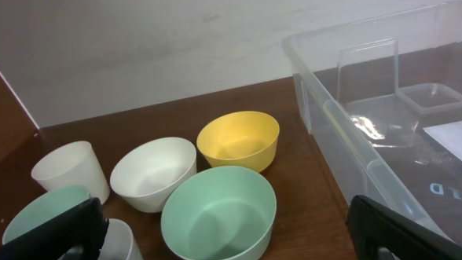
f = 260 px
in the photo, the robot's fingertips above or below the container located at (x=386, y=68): below
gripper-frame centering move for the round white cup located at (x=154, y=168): left 116 mm / down 167 mm
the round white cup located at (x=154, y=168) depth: 392 mm
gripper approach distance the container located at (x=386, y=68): 358 mm
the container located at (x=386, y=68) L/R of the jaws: right
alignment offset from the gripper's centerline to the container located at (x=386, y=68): right 269 mm / down 38 mm
